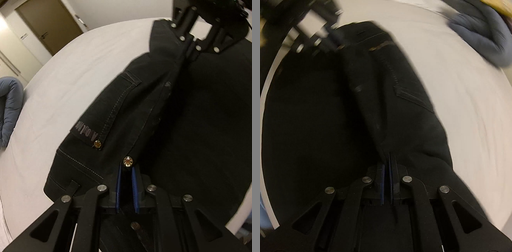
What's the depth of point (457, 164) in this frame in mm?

roughly 285 mm

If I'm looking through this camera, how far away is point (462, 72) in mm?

roughly 429 mm

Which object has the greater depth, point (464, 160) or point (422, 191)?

point (464, 160)

